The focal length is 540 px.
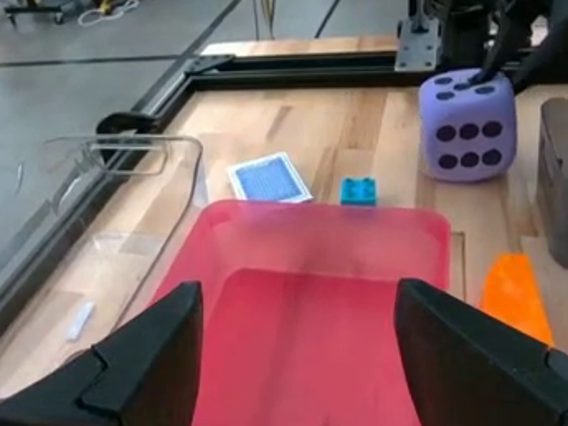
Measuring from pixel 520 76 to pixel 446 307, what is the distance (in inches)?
17.40

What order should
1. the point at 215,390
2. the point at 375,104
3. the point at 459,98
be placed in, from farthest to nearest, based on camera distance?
the point at 375,104 > the point at 459,98 > the point at 215,390

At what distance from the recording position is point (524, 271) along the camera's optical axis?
375mm

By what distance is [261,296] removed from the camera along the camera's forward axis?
0.430 m

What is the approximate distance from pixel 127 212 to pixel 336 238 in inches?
9.39

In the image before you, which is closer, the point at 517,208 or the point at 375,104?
the point at 517,208

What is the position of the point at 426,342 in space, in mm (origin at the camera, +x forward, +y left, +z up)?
(92, -24, -22)

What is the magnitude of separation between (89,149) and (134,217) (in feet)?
0.283

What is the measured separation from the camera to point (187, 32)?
11.500 ft

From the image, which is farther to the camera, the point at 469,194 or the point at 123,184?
the point at 123,184

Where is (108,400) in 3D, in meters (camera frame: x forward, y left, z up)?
(0.060, 0.020, -0.021)

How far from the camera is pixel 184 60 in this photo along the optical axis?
3155mm

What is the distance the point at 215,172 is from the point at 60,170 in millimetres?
169

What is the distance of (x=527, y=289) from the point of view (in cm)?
36.3

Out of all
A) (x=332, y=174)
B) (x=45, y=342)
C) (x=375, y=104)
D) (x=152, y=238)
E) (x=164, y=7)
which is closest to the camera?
(x=45, y=342)

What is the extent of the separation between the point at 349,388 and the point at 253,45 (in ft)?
2.017

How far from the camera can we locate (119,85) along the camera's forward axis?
118.66 inches

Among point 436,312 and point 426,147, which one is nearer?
point 436,312

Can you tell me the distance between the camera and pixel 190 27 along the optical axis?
11.762ft

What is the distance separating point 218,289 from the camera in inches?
17.15

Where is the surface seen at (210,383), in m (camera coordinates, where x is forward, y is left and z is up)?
(0.371, 0.052, -0.119)

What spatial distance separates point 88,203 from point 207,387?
0.866 ft

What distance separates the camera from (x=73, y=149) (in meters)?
0.484
